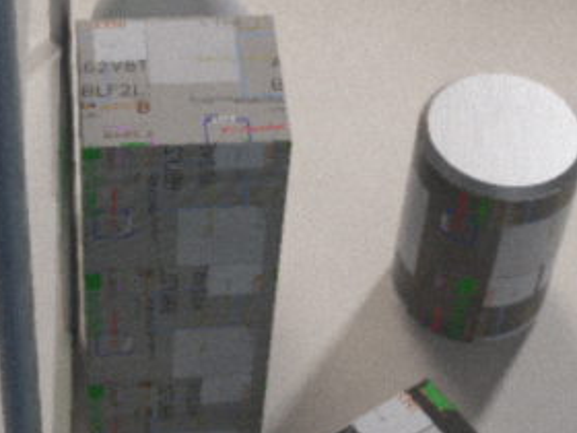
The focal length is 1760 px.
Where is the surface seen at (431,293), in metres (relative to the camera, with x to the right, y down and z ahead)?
(0.065, 0.035, 0.797)

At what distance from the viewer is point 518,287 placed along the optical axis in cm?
78.6

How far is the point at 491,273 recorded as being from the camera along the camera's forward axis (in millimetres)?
773

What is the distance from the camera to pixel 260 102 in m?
0.628

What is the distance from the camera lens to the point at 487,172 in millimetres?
739

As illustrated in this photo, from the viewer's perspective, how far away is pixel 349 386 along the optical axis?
798mm

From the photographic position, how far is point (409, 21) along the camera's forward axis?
95.7cm

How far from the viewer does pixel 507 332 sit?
0.812 meters

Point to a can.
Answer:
(487, 207)

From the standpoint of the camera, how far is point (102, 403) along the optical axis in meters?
0.726
